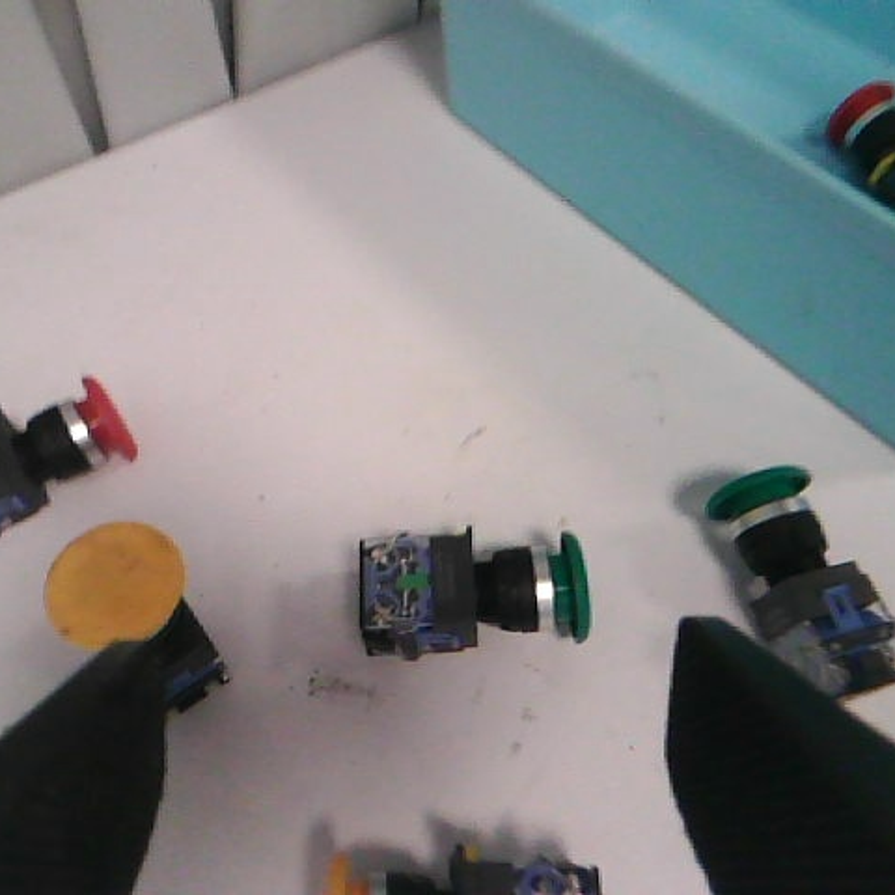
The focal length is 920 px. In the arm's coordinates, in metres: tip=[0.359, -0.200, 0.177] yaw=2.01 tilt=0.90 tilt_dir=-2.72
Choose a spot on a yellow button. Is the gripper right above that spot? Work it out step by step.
Yellow button: at (116, 582)
Going straight down, the gripper lands at: (401, 839)
Gap right in the image: about -0.077 m
Gap up in the image: about 0.052 m
Image right, in the arm's axes = (cos(yaw), sin(yaw)) = (cos(2.01), sin(2.01)) = (-0.425, 0.905)
Image up, in the arm's axes = (-sin(yaw), cos(yaw)) = (-0.905, -0.425)
Move = gap right * image right + gap up * image up = -0.077 * (-0.425, 0.905) + 0.052 * (-0.905, -0.425) = (-0.014, -0.092) m
New position = tip + move = (0.359, -0.200) + (-0.014, -0.092) = (0.345, -0.292) m
Distance to move = sqrt((-0.014)^2 + (-0.092)^2) = 0.093 m
Lined up (within 0.02 m)? 0.093 >= 0.02, so no
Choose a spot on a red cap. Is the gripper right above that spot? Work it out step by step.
Red cap: at (112, 437)
Going straight down, the gripper lands at: (401, 839)
Gap right in the image: about -0.104 m
Gap up in the image: about 0.120 m
Image right, in the arm's axes = (cos(yaw), sin(yaw)) = (cos(2.01), sin(2.01)) = (-0.425, 0.905)
Image up, in the arm's axes = (-sin(yaw), cos(yaw)) = (-0.905, -0.425)
Move = gap right * image right + gap up * image up = -0.104 * (-0.425, 0.905) + 0.120 * (-0.905, -0.425) = (-0.064, -0.145) m
New position = tip + move = (0.359, -0.200) + (-0.064, -0.145) = (0.295, -0.345) m
Distance to move = sqrt((-0.064)^2 + (-0.145)^2) = 0.158 m
Lined up (within 0.02 m)? 0.158 >= 0.02, so no
